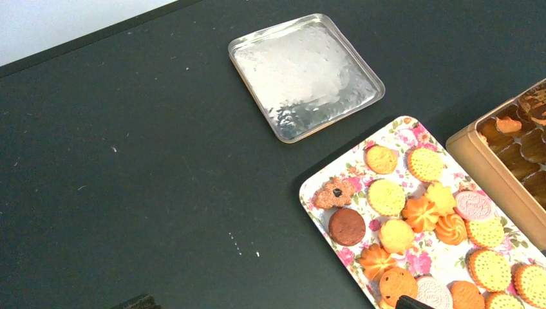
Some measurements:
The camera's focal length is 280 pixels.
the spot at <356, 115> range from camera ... 41 centimetres
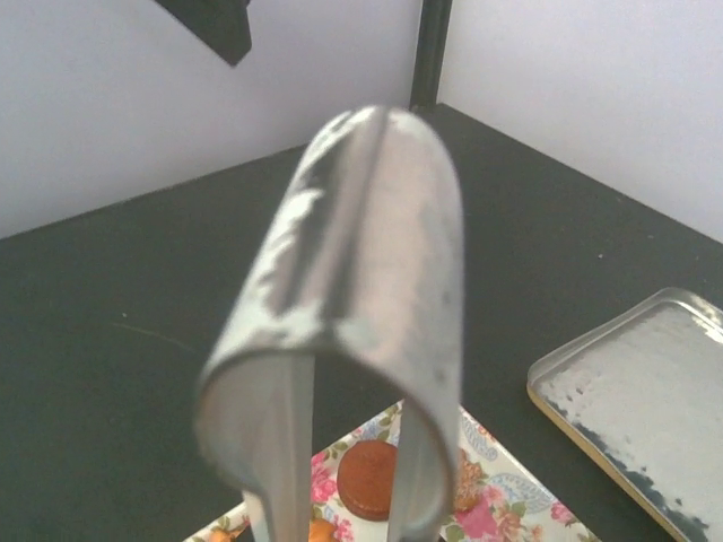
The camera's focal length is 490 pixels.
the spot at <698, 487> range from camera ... 30 centimetres
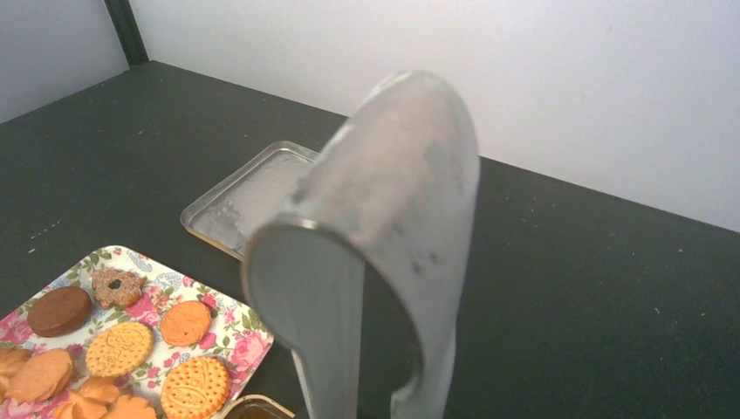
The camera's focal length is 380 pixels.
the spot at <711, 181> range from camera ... 45 centimetres
